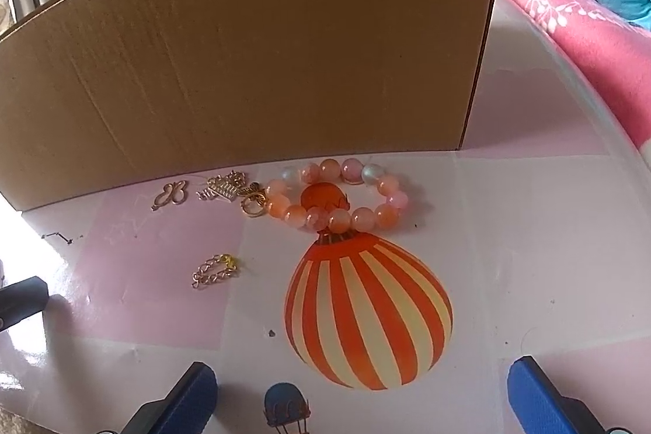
### Going from the cardboard box near (333, 34) to the orange-and-cream striped balloon near (365, 313), what are the camera-frame left/right, up/down and forward/back distances?
right: 1.2cm, down: 10.1cm and forward: 1.3cm

### If the fingers spread to 10cm, is the orange-and-cream striped balloon narrow enough for them?
yes

